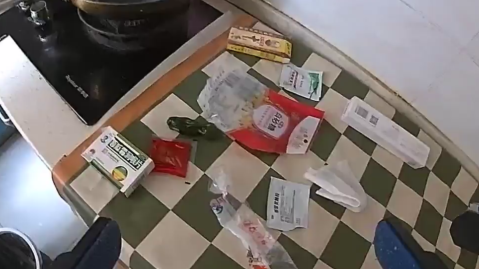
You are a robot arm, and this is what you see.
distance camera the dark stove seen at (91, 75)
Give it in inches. approximately 19.7 in
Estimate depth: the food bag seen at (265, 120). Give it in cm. approximately 53.4 cm
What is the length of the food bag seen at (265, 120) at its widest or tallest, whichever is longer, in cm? approximately 21.3 cm
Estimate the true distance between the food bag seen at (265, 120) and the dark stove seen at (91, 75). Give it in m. approximately 0.329 m
